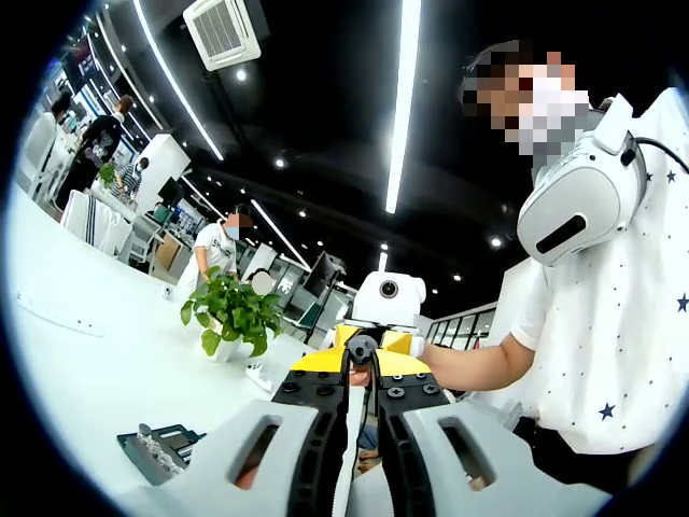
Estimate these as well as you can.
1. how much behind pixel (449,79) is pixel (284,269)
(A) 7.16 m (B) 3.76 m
(B)
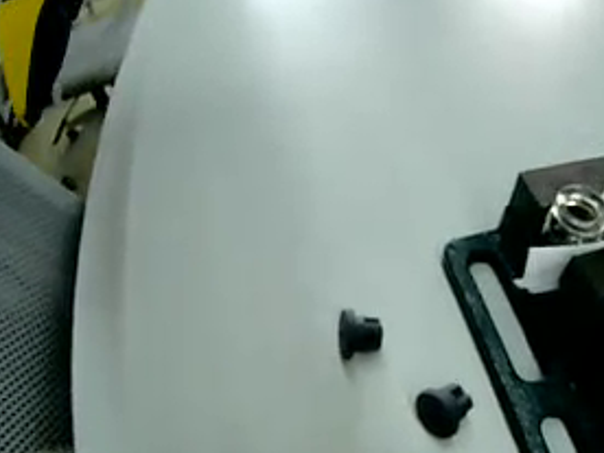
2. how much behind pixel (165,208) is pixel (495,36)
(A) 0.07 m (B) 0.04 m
(A)
